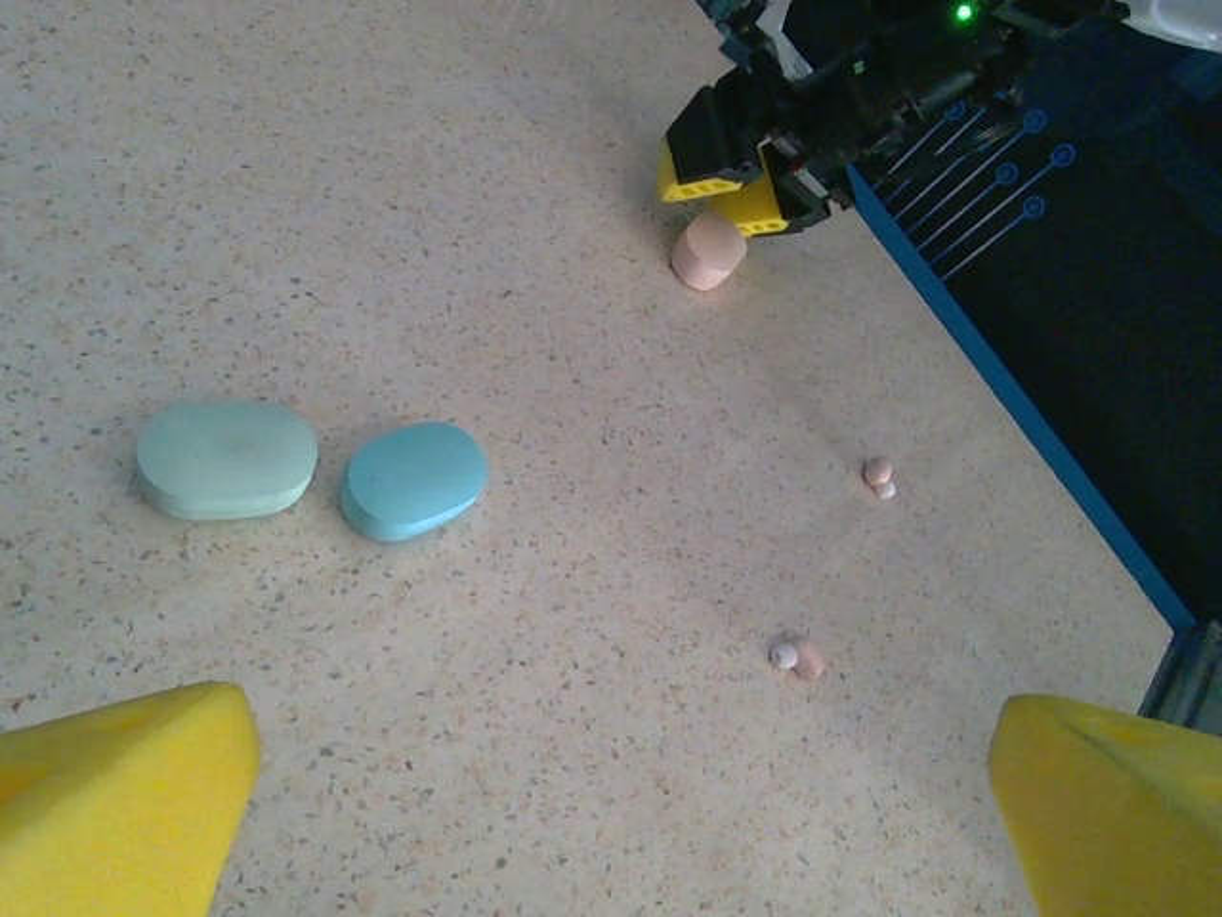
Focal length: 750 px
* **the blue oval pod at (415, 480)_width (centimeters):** 4.3
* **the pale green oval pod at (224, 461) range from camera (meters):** 0.262
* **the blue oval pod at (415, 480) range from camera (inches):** 11.6
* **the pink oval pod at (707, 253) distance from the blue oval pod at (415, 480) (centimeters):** 26.0
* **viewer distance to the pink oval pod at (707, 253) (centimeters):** 46.7
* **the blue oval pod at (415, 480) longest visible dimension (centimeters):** 6.1
